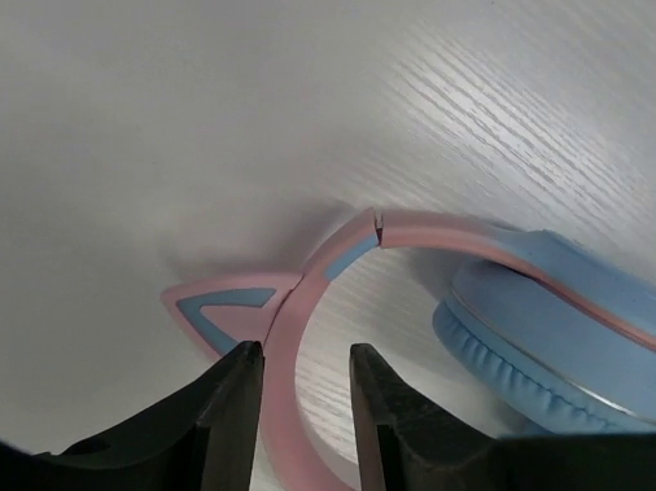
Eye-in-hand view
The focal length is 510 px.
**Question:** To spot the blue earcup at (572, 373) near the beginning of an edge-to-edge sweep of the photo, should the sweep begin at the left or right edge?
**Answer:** right

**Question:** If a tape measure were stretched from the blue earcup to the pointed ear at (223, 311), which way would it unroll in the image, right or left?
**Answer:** left

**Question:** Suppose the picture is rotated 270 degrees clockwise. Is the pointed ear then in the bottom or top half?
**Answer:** bottom

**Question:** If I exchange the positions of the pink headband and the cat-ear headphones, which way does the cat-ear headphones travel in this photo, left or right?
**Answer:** left

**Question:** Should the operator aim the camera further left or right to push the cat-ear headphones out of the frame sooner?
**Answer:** left

